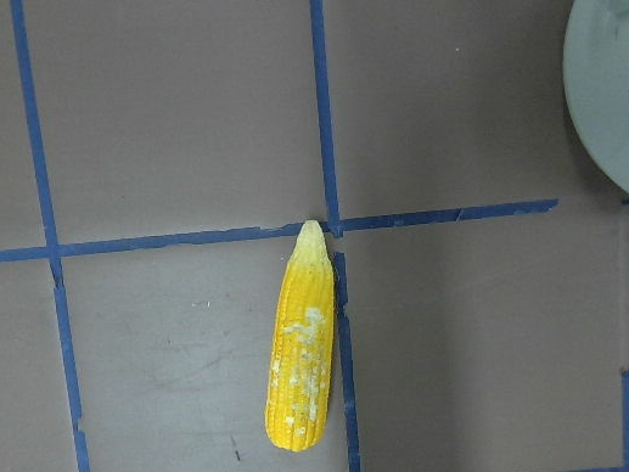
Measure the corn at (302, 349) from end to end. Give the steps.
True size ≈ 18.6 cm
Opposite edges: (292, 450), (315, 221)
Size in pixels = √((315 - 292)² + (450 - 221)²) = 230 px
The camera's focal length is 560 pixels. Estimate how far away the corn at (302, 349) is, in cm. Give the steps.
Depth = focal length × true size / size in pixels = 560 × 18.6 / 230 = 45.3 cm
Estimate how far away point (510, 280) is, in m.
0.480
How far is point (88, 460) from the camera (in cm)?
51.1
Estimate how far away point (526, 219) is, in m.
0.473
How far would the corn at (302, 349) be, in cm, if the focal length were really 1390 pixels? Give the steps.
Depth = focal length × true size / size in pixels = 1390 × 18.6 / 230 = 112.4 cm
